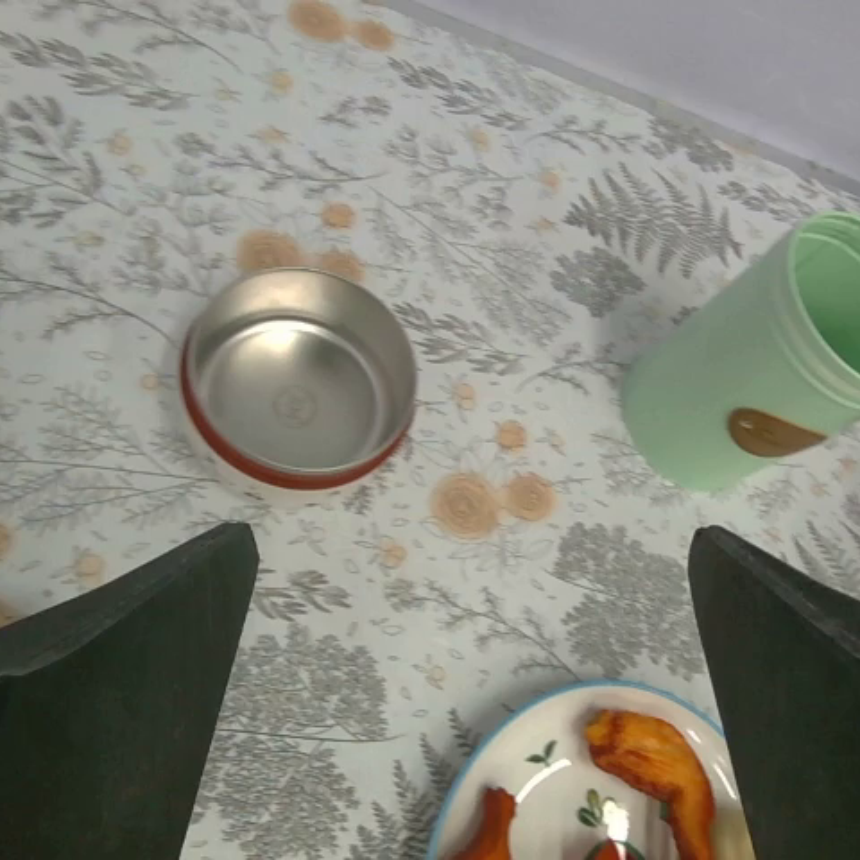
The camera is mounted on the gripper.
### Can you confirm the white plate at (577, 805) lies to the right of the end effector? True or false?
true

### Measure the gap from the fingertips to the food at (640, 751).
The gap is 28.8 centimeters.

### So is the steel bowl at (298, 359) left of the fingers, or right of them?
left

